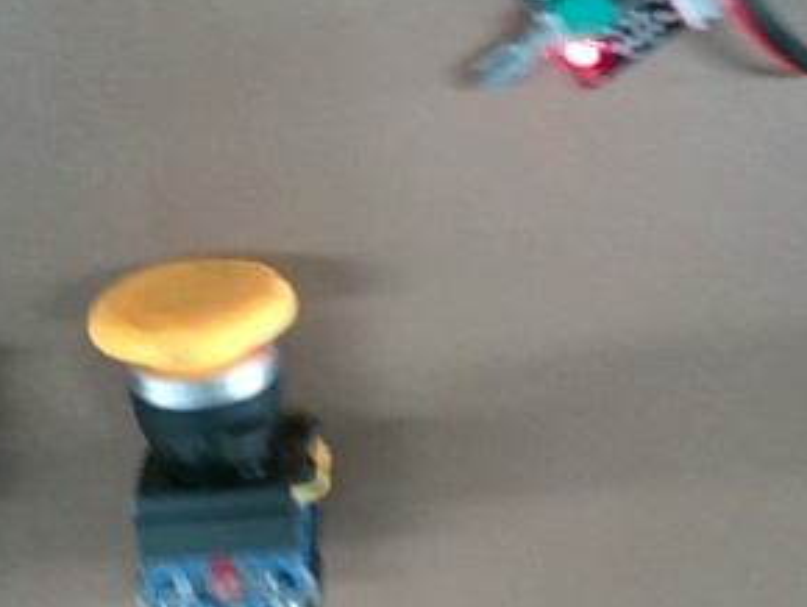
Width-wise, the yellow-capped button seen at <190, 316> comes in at 3.8 cm.
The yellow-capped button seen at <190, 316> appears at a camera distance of 20.2 cm.
